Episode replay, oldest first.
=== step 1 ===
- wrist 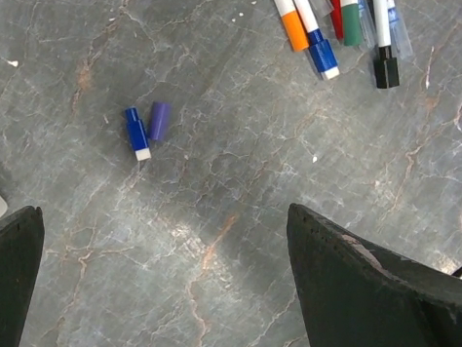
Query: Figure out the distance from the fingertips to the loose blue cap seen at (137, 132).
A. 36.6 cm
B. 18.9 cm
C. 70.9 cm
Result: B
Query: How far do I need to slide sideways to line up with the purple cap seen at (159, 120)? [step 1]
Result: 0.4 cm to the left
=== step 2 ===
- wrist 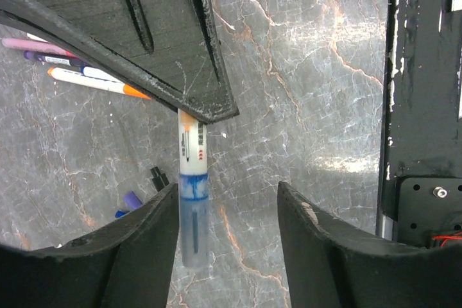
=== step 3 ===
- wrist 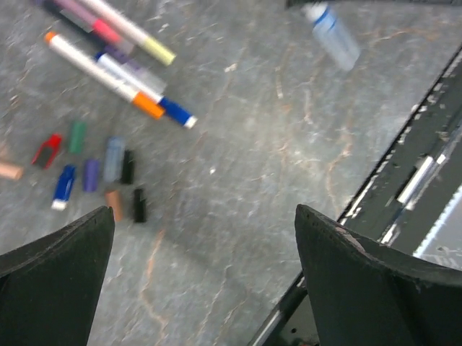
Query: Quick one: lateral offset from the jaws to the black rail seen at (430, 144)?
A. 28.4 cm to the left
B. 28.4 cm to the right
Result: B
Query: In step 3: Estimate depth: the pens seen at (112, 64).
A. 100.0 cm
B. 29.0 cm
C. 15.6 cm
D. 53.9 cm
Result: B
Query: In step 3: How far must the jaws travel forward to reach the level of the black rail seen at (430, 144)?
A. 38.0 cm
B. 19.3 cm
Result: B
